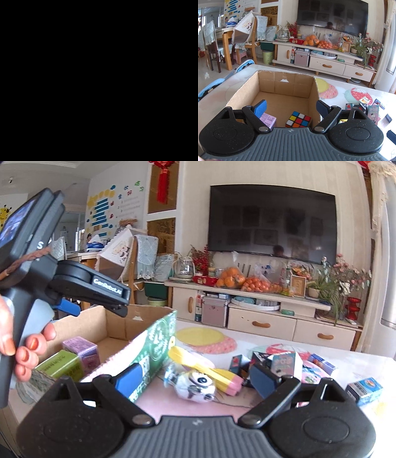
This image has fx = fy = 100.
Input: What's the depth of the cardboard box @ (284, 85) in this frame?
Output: 12.8 inches
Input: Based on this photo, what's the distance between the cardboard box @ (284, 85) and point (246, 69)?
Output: 13.3 inches
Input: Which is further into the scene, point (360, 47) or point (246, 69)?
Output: point (360, 47)
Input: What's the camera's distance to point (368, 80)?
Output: 45.9 inches
